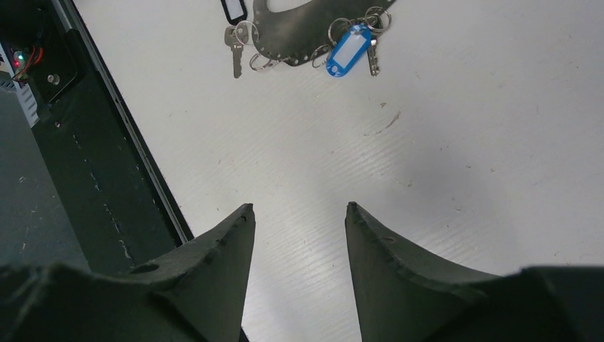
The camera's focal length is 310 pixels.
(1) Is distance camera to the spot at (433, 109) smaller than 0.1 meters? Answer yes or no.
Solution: no
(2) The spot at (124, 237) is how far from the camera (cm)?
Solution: ~35.6 centimeters
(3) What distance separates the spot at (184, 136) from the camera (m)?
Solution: ~0.330 meters
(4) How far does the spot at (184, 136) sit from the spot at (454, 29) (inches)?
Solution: ~10.8 inches
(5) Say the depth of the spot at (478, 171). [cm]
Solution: ~24.5 centimeters
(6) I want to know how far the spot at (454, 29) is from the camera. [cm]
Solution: ~24.9 centimeters
